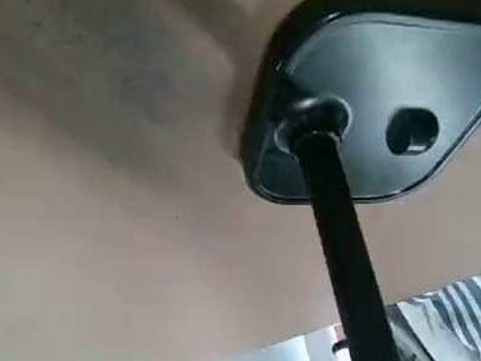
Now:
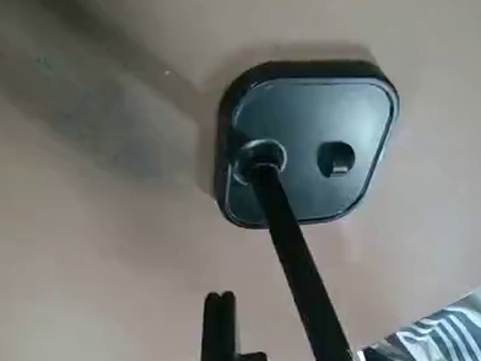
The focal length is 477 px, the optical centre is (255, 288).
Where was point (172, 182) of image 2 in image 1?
[187, 137]
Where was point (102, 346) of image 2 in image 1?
[80, 307]
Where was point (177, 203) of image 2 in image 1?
[190, 163]
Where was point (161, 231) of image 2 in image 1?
[164, 194]
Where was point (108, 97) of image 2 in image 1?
[106, 12]
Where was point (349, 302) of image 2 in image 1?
hidden
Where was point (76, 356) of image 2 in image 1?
[49, 316]
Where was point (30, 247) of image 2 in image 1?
out of view
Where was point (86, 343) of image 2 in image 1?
[61, 303]
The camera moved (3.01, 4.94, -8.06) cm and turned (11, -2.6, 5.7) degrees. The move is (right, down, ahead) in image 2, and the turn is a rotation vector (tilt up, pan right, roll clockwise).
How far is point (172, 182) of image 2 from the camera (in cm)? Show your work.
In image 1: (187, 137)
Lens distortion: small
Corrected for the turn = (187, 137) rotated by (-11, 2.6, -5.7) degrees = (202, 240)
Disparity in y = 240 − 182 = 58 px
Pixels from centre = 240 − 288 = -48 px
Depth = (focal length × move down − pixels from centre × move ahead) / disparity = (477 × 4.94 − (-48) × (-8.06)) / 58 = (2356.38 − 386.88) / 58 = 1969.5 / 58 = 34.0 cm
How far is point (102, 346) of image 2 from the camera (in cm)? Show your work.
In image 1: (80, 307)
Lens distortion: small
Corrected for the turn = (80, 307) rotated by (-11, 2.6, -5.7) degrees = (107, 416)
Disparity in y = 416 − 346 = 70 px
Pixels from centre = 416 − 288 = 128 px
Depth = (focal length × move down − pixels from centre × move ahead) / disparity = (477 × 4.94 − 128 × (-8.06)) / 70 = (2356.38 − (-1031.68)) / 70 = 3388.06 / 70 = 48.4 cm
